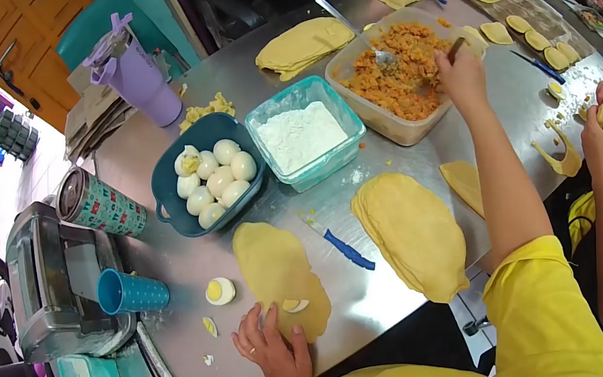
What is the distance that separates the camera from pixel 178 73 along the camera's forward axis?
100.8 cm

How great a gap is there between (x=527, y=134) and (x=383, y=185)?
32.6 centimetres

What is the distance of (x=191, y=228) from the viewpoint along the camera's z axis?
45.8cm

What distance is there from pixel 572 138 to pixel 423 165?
36.4 cm

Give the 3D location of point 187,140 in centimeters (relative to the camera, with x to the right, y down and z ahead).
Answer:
(-19.5, -8.5, 47.8)

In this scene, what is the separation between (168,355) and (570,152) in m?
0.848

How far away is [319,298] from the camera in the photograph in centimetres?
41.4

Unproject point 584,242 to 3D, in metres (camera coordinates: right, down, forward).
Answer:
(0.587, 0.092, 0.407)

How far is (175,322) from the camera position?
1.474 ft

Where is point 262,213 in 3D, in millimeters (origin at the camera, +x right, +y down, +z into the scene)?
(-63, 39, 485)

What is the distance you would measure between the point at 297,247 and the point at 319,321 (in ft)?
0.379

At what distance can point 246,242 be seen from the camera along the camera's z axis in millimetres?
468

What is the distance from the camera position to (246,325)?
1.227 ft

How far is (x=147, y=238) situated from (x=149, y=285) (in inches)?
5.00

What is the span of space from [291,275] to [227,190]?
0.563ft

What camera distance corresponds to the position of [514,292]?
0.220 m

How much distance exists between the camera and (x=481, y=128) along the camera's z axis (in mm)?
314

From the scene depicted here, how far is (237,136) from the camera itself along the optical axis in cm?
50.7
